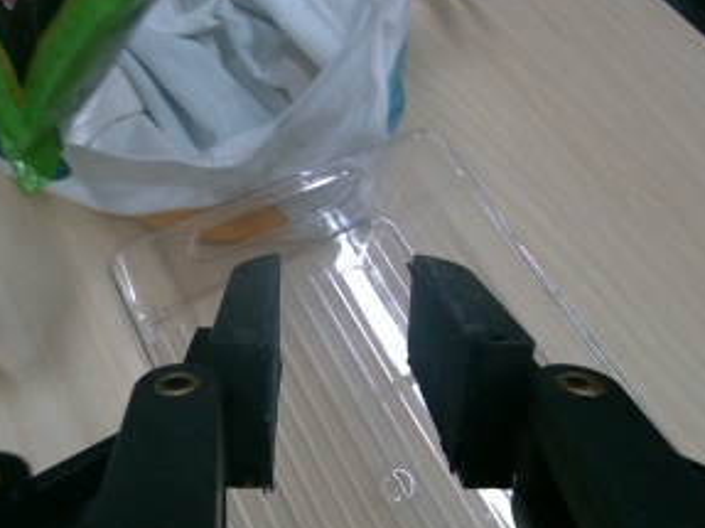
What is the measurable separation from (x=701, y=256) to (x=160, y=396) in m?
0.37

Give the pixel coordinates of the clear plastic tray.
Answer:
[342, 315]

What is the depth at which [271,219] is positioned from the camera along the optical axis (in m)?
0.28

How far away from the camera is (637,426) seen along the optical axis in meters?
0.07

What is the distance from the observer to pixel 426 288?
0.309ft

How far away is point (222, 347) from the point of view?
74mm

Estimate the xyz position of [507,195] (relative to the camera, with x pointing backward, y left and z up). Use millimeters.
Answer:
(-339, -94, 42)

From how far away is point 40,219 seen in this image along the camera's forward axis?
0.27 m

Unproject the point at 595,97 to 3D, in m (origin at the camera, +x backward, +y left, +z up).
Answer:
(-0.391, -0.169, 0.117)

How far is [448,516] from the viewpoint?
0.25 metres

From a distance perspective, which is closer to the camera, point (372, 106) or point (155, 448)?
point (155, 448)

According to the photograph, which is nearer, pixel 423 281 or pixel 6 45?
pixel 423 281

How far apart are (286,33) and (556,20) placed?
0.767 feet

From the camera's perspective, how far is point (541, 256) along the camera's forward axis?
324 mm

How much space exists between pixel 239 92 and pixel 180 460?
293 mm

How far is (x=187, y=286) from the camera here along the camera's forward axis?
0.896 ft

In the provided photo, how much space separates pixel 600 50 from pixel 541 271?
7.99 inches

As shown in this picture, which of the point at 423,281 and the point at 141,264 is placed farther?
the point at 141,264
